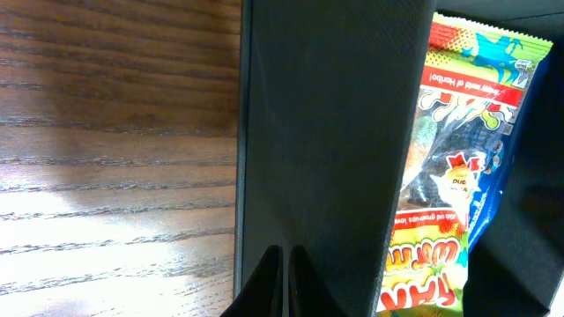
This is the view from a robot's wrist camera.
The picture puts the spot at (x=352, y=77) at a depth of 2.8 inches.
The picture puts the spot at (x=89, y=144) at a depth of 3.9 inches.
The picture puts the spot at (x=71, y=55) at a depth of 3.5 inches.
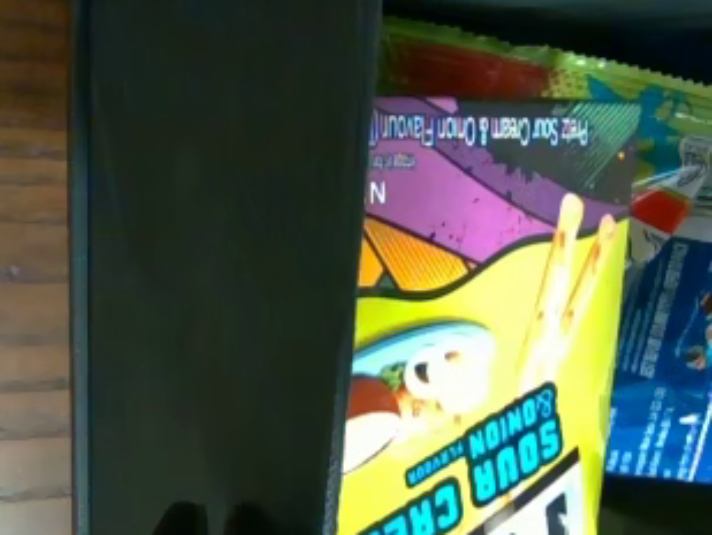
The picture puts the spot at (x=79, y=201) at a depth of 5.3 inches.
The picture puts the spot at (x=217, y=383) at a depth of 4.1 inches.
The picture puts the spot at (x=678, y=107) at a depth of 7.1 inches.
